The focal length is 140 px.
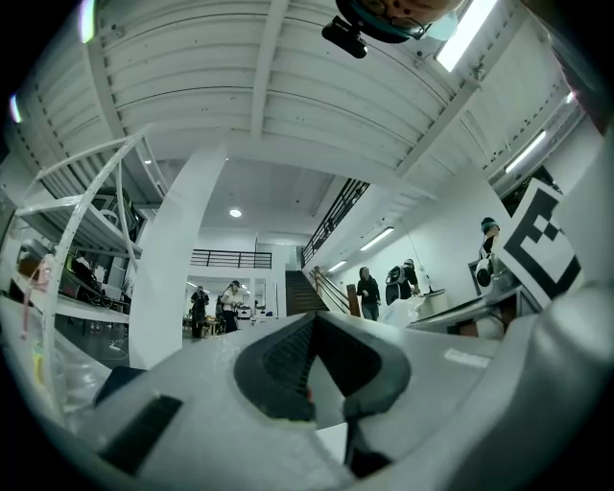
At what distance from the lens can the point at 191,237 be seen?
855 millimetres

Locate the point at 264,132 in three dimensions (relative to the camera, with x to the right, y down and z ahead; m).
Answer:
(-0.522, -1.252, 1.352)

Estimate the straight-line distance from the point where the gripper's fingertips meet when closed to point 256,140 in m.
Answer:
1.75

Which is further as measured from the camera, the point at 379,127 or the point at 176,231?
the point at 379,127

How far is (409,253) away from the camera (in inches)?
113.33

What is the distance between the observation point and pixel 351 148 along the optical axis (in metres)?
1.61

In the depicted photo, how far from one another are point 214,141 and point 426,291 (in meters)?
4.04

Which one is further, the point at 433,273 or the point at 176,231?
the point at 433,273

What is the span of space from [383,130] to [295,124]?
1044 millimetres

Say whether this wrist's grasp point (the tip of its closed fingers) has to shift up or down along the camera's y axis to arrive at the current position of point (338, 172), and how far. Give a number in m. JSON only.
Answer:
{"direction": "up", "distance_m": 0.943}

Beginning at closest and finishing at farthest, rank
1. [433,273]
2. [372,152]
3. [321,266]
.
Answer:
1. [372,152]
2. [433,273]
3. [321,266]

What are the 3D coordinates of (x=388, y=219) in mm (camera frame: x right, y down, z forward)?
(1789, -580, 3106)

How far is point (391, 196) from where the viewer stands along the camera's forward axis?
2.16 m

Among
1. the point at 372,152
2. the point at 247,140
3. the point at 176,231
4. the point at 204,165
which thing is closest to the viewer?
the point at 176,231

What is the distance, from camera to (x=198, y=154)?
978 millimetres

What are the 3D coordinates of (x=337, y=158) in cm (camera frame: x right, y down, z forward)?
(32.1, -104.2, 160.1)

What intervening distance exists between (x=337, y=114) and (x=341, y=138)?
0.977 feet

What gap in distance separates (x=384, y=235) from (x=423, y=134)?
2.06 metres

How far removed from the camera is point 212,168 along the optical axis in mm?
1058

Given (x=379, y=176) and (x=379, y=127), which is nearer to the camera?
(x=379, y=127)

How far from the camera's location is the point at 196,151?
98.1cm

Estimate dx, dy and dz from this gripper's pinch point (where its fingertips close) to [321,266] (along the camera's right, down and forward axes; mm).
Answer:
(350, 662, 4533)

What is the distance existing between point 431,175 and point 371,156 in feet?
4.21

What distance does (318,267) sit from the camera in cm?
462.6

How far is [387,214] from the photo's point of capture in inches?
115.21

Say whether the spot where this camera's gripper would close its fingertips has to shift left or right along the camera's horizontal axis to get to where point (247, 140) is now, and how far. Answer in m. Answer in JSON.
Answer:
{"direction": "left", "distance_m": 0.685}

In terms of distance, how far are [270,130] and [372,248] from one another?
3640mm
